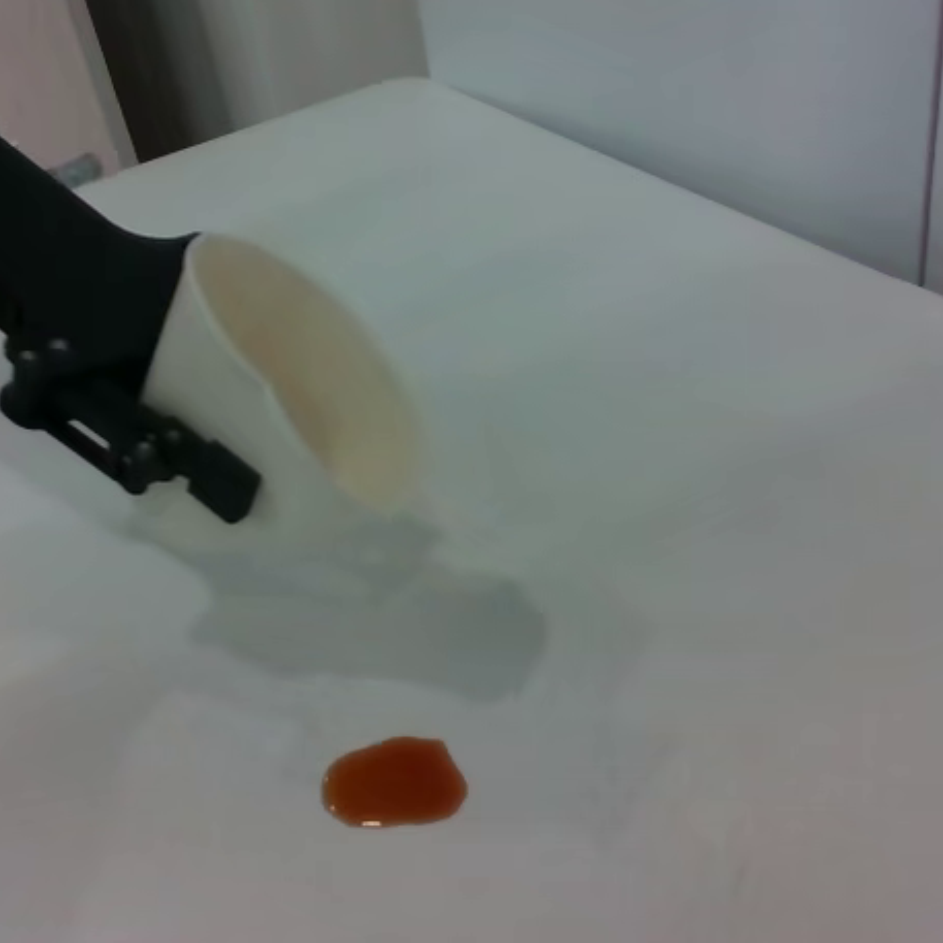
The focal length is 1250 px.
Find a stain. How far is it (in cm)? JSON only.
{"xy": [391, 783], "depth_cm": 37.4}
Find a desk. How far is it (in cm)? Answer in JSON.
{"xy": [795, 634], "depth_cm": 40.0}
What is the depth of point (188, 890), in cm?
35.4
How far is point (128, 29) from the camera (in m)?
2.082
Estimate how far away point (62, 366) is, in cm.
34.1
